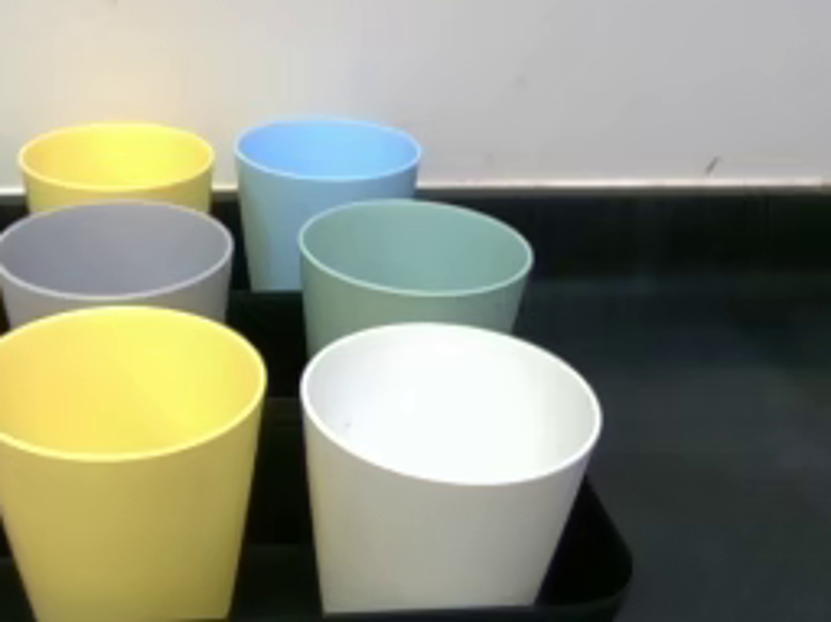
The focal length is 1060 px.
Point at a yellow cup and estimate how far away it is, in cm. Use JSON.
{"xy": [112, 392], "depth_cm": 29.6}
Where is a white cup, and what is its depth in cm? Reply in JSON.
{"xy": [451, 415], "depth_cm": 30.4}
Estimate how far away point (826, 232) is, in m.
0.525
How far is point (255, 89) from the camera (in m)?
0.452
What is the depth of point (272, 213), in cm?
40.5
